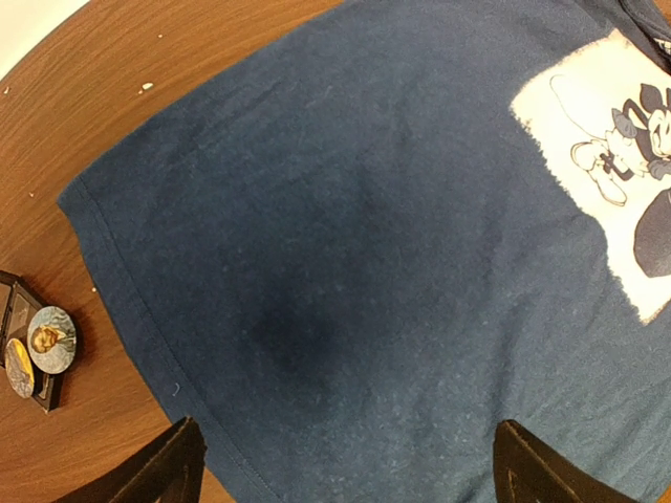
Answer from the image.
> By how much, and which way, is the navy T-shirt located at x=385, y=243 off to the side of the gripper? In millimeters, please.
right 19
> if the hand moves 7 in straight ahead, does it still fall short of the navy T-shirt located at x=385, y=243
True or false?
false
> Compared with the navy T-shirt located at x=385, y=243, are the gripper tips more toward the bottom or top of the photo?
bottom
